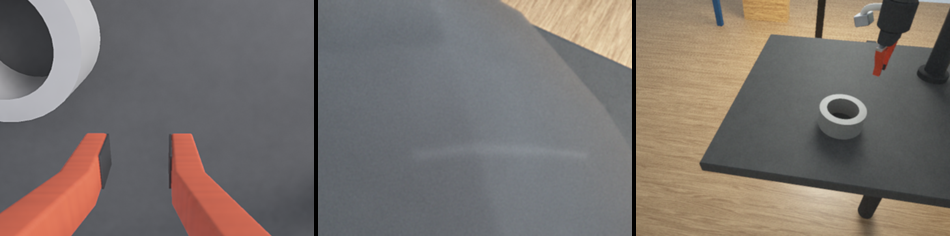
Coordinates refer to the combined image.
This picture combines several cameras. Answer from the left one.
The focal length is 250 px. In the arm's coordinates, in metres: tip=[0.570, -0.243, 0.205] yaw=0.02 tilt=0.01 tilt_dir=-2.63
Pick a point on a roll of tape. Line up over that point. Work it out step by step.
Roll of tape: pixel (63, 20)
Going straight down, the gripper lands at: (153, 70)
Offset right in the picture ~ -0.051 m
Offset up in the picture ~ 0.045 m
Picture right, in the arm's axes = (cos(yaw), sin(yaw)) = (cos(0.02), sin(0.02)) = (1.000, 0.020)
Picture up, in the arm's axes = (-sin(yaw), cos(yaw)) = (-0.020, 1.000)
Move = offset right * picture right + offset up * picture up = -0.051 * (1.000, 0.020) + 0.045 * (-0.020, 1.000) = (-0.052, 0.044) m
Goal = tip + move = (0.570, -0.243) + (-0.052, 0.044) = (0.518, -0.199) m
Length of the move = sqrt((-0.052)**2 + 0.044**2) = 0.068 m
Lined up before moving (within 0.02 m)? 0.068 >= 0.02, so no
